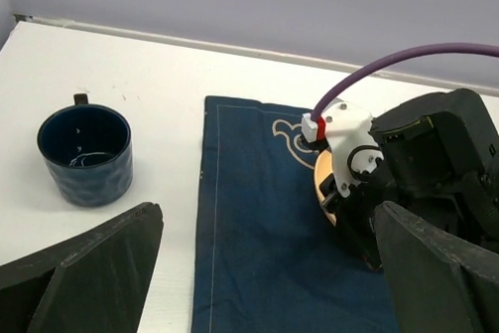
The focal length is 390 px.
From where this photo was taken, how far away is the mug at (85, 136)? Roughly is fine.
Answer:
Around 0.44 m.
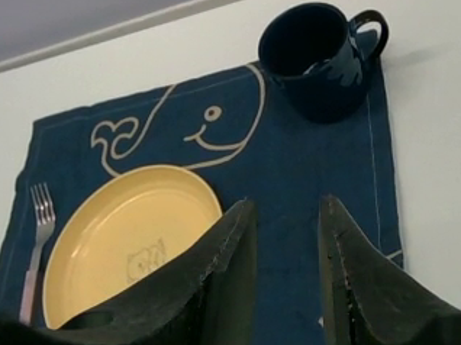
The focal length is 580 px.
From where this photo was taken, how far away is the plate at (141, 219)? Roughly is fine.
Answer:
Around 0.58 m.
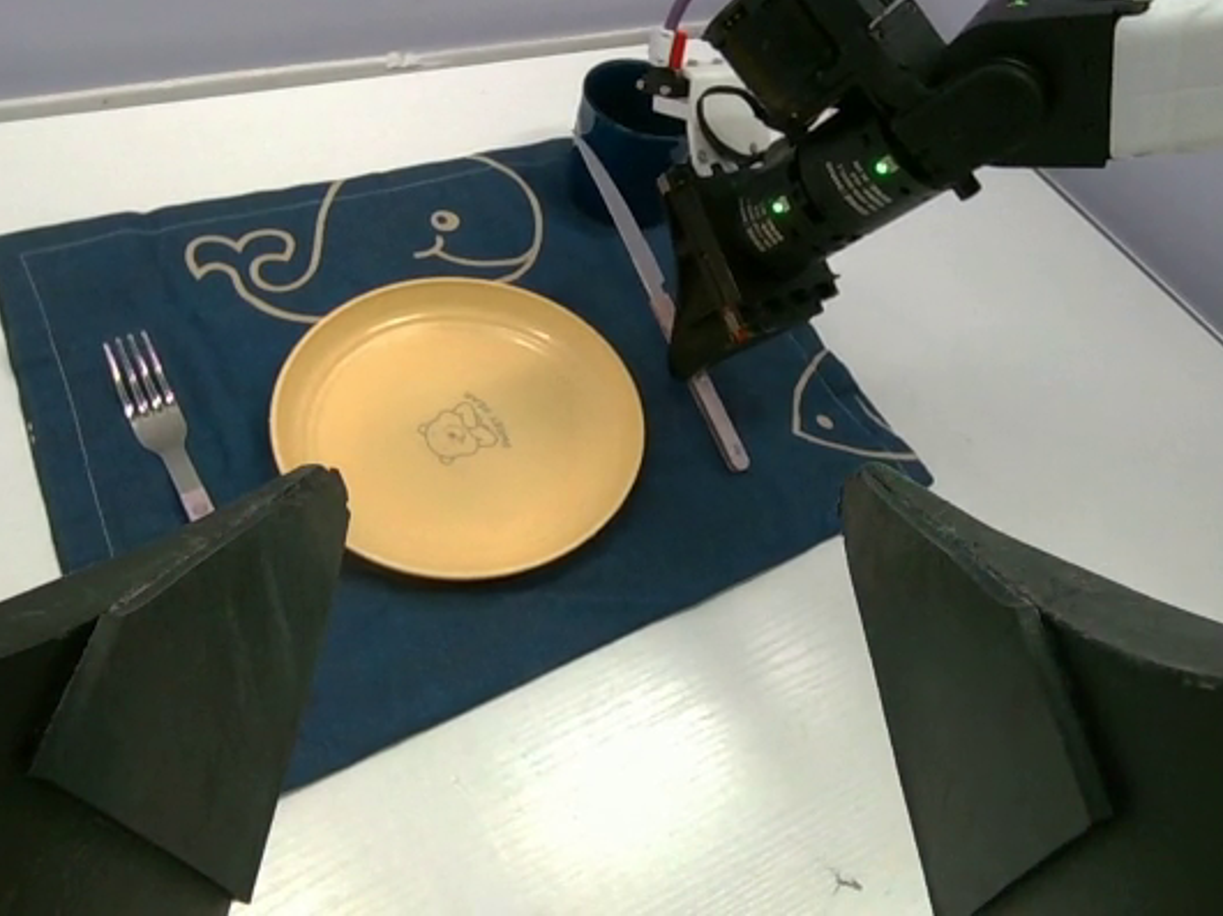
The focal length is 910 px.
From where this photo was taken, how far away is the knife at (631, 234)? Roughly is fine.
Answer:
Around 0.57 m.
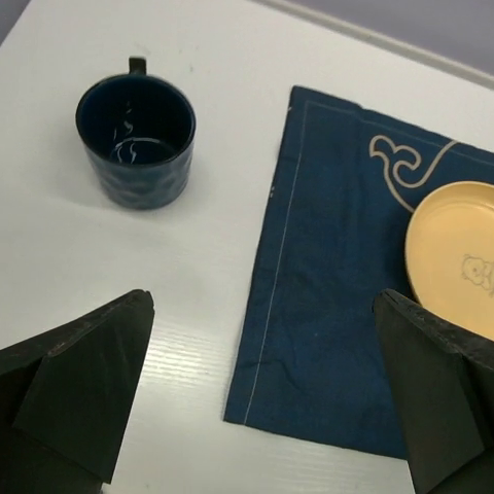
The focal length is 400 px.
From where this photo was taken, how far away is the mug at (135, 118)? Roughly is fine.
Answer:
Around 0.35 m.
